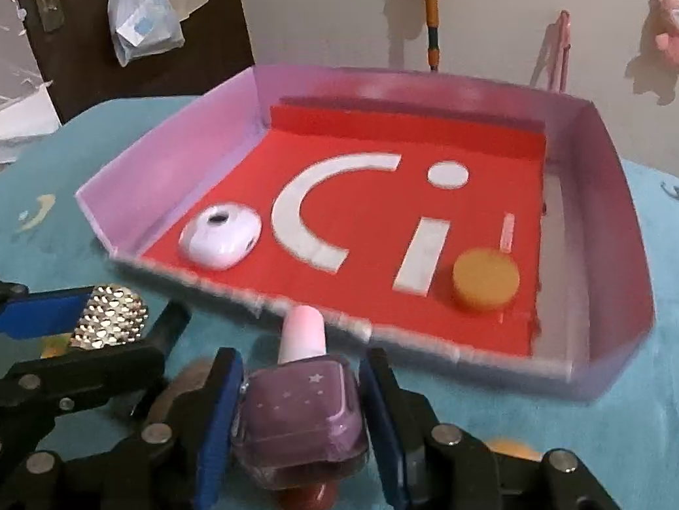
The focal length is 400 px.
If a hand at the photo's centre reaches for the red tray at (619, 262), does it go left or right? right
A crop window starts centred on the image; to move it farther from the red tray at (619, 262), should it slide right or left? left
